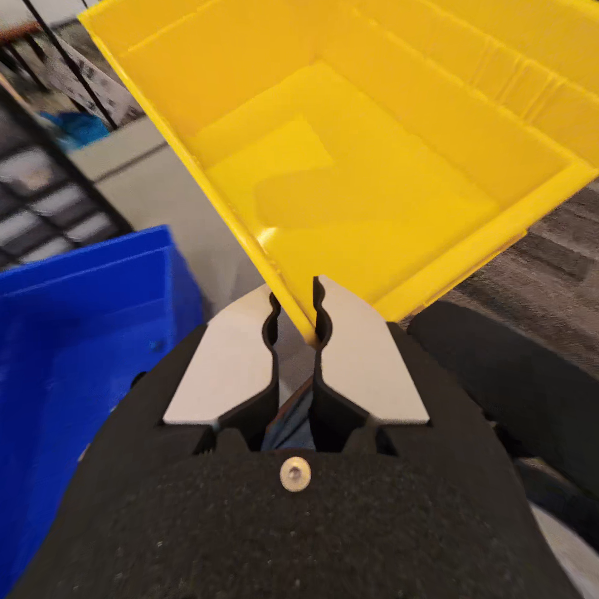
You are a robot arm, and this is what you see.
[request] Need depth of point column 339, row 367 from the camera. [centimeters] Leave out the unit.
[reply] 7.6
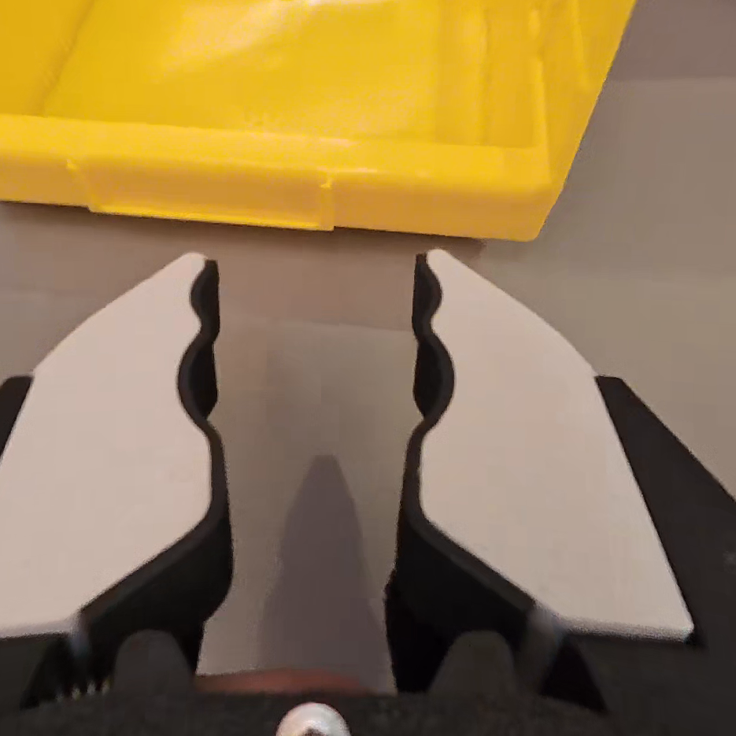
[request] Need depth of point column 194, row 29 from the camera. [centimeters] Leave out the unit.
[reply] 26.7
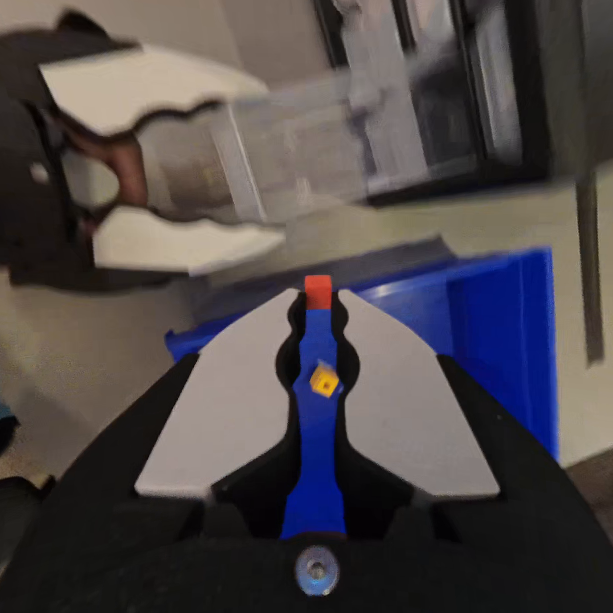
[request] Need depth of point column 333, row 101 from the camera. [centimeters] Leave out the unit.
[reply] 18.0
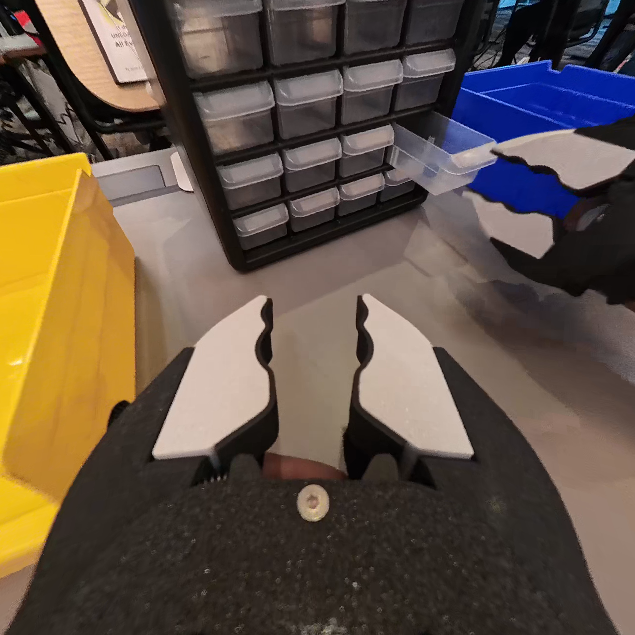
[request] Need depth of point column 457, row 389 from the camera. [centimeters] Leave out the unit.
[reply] 7.6
